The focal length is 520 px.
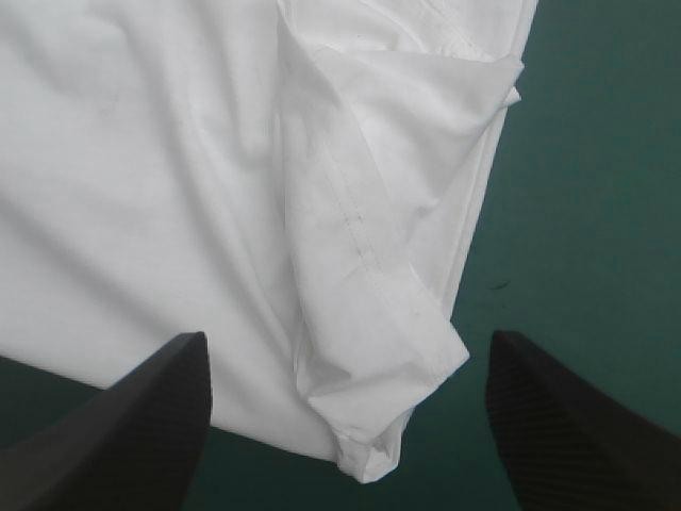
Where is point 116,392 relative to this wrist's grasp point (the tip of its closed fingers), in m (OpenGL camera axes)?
(-0.040, 0.004, 0.031)

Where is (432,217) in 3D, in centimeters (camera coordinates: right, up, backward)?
(4.5, 0.6, -25.4)

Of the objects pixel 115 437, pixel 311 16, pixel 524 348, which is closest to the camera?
pixel 115 437

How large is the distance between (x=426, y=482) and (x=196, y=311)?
142mm

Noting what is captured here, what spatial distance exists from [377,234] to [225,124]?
9.2cm

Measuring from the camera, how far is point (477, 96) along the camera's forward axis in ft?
0.785

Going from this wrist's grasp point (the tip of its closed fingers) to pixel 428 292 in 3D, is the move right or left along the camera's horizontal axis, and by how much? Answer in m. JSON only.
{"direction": "right", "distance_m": 0.041}

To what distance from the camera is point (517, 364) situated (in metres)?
0.103

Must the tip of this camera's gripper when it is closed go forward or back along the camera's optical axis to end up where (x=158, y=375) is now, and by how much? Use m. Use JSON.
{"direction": "back", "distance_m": 0.026}

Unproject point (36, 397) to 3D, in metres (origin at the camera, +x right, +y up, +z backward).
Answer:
(-0.153, -0.084, -0.269)

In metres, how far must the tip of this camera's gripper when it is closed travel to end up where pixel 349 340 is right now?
0.102

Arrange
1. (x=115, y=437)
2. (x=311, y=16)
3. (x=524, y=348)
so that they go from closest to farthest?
(x=115, y=437), (x=524, y=348), (x=311, y=16)

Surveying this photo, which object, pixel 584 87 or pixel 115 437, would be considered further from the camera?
pixel 584 87

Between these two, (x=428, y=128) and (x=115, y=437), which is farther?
(x=428, y=128)

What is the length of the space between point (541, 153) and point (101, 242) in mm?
218

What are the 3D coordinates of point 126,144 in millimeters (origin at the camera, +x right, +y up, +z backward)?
(-104, 42, -258)

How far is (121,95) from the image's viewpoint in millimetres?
257

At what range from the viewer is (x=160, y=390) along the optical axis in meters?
0.094

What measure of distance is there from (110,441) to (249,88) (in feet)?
0.653

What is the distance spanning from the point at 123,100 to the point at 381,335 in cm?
16.7

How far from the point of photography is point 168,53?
0.254m

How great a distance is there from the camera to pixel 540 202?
256 mm

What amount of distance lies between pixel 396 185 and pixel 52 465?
0.641 ft

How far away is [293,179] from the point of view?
0.223m

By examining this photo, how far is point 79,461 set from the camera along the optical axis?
0.071 meters

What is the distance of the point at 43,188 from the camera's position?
26.0cm
